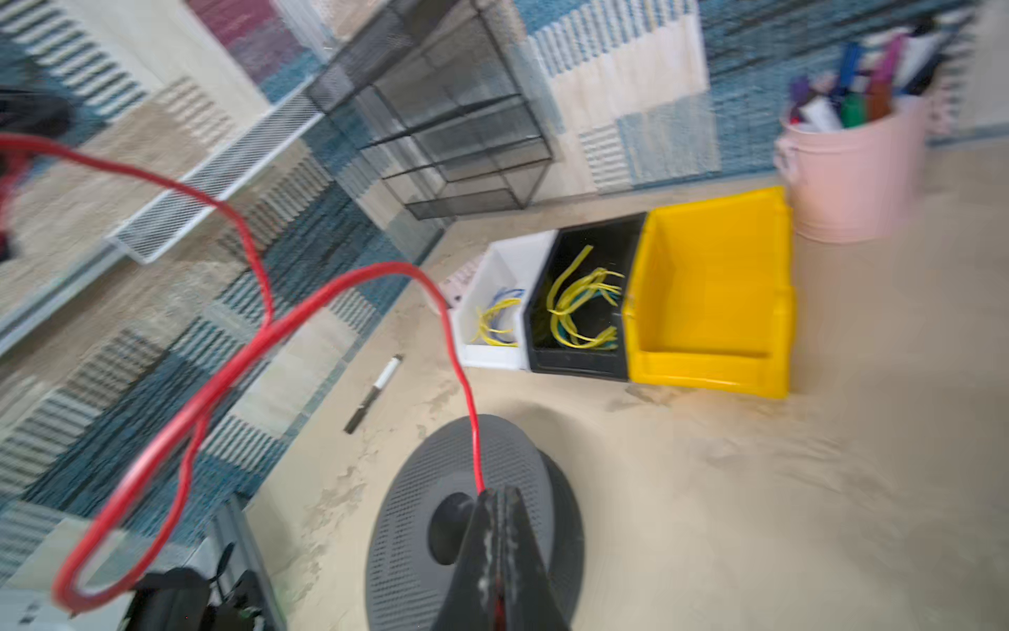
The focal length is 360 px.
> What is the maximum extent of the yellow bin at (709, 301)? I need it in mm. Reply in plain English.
Taking its longest dimension, the yellow bin at (709, 301) measures about 181 millimeters.
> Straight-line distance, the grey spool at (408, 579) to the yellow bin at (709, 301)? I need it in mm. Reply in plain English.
The straight-line distance between the grey spool at (408, 579) and the yellow bin at (709, 301) is 390 millimeters.
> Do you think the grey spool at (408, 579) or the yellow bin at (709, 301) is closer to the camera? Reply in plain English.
When the grey spool at (408, 579) and the yellow bin at (709, 301) are compared by distance to the camera, the closer is the grey spool.
